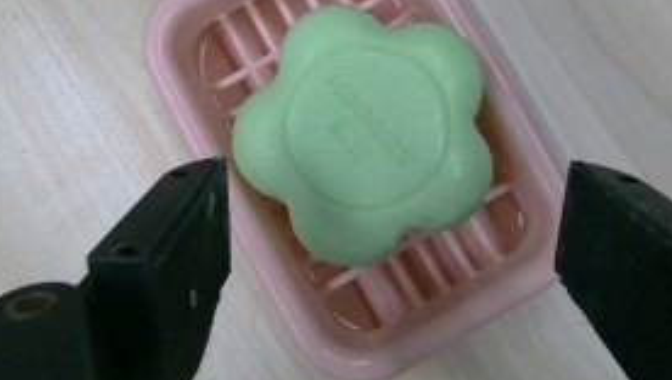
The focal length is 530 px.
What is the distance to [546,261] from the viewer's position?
0.14 m

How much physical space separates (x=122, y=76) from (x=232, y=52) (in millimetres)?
45

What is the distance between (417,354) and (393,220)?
42 millimetres

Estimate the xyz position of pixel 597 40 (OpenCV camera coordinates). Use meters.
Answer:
(0.089, -0.051, 0.175)

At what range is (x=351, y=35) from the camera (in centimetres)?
12.5

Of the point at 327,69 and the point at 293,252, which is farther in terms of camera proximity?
the point at 293,252

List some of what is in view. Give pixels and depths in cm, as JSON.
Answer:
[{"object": "flower-shaped soap", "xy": [364, 137], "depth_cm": 12.2}, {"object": "soap dish", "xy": [181, 32], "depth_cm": 14.7}]

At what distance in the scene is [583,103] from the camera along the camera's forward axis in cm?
17.5

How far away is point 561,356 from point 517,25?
111mm

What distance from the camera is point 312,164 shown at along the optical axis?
123 millimetres

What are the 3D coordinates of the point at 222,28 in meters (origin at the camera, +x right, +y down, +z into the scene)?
(-0.034, -0.049, 0.159)

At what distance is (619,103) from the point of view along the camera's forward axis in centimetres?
17.5

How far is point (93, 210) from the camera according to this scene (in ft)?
0.58

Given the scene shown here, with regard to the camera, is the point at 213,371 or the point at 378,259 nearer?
the point at 378,259

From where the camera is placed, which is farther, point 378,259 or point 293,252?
point 293,252

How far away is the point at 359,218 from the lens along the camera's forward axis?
0.12 meters

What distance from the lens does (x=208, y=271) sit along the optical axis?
0.09m

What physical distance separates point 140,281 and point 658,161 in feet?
0.56
